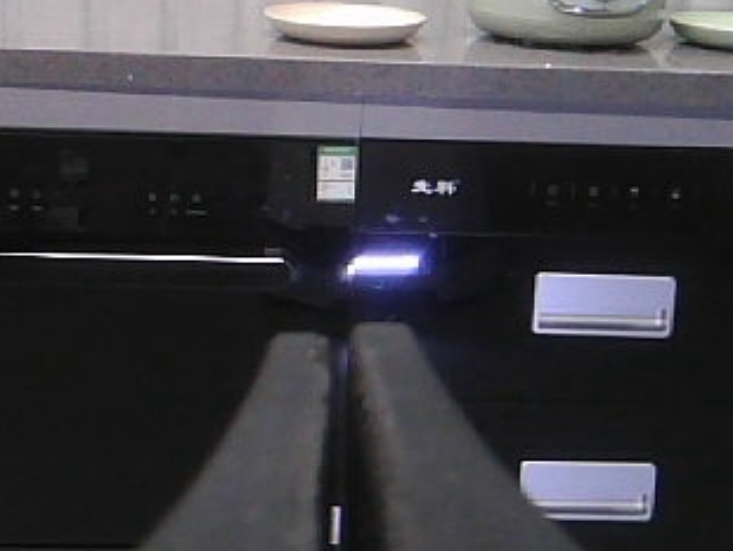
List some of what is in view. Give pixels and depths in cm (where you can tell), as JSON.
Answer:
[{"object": "grey countertop", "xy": [31, 34]}, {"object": "beige plate", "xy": [341, 24], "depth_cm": 142.7}]

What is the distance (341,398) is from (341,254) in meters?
1.213

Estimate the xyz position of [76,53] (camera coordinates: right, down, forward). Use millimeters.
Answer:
(-305, -232, 1210)

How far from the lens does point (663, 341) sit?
1387mm

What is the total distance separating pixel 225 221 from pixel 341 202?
0.130 metres

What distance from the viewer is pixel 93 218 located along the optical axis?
4.197ft

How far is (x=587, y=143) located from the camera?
1295mm

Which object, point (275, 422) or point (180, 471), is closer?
point (275, 422)

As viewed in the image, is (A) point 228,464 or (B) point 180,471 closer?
(A) point 228,464

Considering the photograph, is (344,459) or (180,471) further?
(180,471)

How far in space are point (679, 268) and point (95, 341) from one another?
662 millimetres

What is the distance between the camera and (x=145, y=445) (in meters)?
1.371

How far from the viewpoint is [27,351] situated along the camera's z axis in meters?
1.316

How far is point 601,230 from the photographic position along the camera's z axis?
1333mm

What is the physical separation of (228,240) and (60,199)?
0.615 ft

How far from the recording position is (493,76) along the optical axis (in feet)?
4.101

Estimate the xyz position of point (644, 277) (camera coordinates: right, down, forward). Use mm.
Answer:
(315, 1, 1357)

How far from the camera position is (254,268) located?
128.7cm
